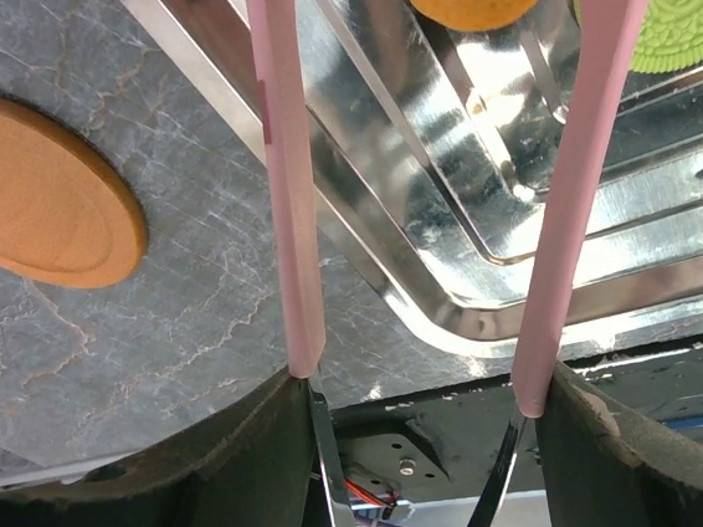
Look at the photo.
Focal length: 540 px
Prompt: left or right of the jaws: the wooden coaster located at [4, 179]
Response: Left.

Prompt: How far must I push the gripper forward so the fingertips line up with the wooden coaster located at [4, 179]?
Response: Roughly 7.6 cm.

